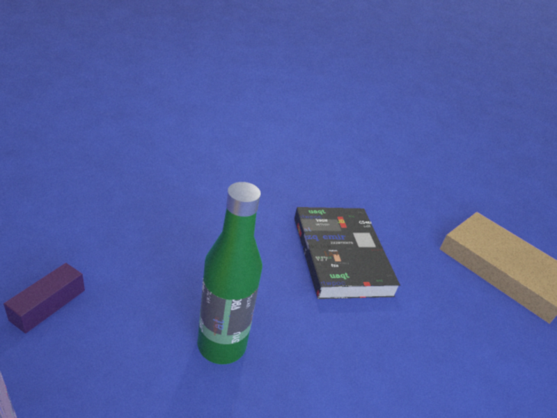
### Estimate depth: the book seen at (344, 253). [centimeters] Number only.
70.2

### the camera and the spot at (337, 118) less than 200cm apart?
Yes.

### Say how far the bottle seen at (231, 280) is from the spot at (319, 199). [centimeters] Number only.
39.8

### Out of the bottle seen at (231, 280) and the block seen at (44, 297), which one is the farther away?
block

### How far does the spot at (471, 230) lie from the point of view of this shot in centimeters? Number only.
78.3

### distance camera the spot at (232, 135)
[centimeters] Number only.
96.2

